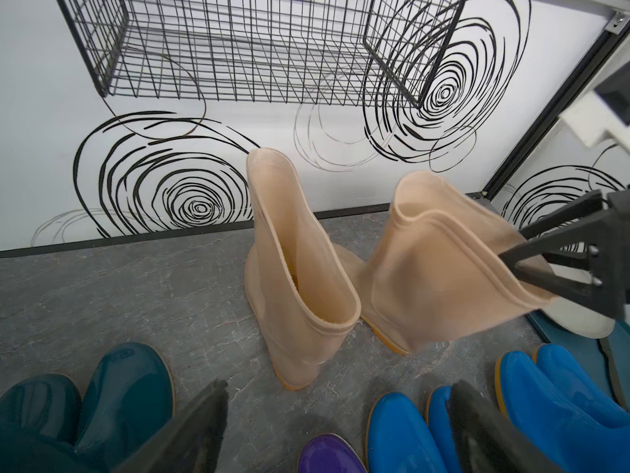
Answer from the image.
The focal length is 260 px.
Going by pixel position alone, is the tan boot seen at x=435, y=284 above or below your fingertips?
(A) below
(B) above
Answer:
(B)
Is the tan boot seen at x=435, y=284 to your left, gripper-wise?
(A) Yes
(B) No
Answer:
(B)
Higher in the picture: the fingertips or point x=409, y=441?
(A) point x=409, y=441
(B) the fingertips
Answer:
(B)
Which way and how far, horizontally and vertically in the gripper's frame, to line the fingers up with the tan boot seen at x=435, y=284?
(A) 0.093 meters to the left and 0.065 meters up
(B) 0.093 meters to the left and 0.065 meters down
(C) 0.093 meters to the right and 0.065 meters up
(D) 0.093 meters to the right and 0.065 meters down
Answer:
(D)
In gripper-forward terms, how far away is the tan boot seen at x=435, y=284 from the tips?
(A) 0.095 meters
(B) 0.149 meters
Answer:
(B)
